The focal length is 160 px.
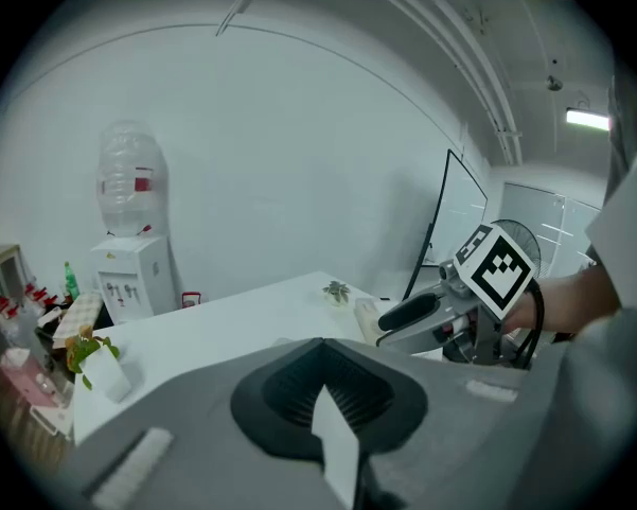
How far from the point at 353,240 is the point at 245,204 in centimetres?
72.5

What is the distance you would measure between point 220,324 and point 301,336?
0.682ft

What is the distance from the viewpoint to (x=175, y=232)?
686mm

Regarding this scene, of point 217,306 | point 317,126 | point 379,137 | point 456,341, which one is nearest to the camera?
point 456,341

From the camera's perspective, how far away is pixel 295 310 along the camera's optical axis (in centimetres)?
47.3

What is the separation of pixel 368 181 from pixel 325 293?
846 millimetres

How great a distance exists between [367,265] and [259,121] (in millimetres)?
1176

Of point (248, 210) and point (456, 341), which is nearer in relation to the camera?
point (456, 341)

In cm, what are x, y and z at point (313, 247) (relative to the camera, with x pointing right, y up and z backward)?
(-3.4, 4.7, -100.9)

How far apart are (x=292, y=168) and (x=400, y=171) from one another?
0.814 m

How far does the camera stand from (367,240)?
1148mm

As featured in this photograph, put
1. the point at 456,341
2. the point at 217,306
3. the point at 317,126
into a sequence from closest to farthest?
the point at 456,341
the point at 217,306
the point at 317,126

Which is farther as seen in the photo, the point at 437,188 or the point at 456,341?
the point at 437,188

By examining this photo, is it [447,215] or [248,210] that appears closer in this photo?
[248,210]

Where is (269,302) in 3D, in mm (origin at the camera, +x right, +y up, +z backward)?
(-155, -151, -483)

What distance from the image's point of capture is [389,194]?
109.2 cm

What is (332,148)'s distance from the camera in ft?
2.768

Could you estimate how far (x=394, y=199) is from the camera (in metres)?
1.125

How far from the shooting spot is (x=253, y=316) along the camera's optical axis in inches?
16.12

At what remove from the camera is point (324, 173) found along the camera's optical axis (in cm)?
88.2

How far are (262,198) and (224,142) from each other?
0.355 m

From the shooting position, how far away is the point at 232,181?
28.56 inches

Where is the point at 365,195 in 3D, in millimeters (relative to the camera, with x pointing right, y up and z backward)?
(314, 402, -1024)
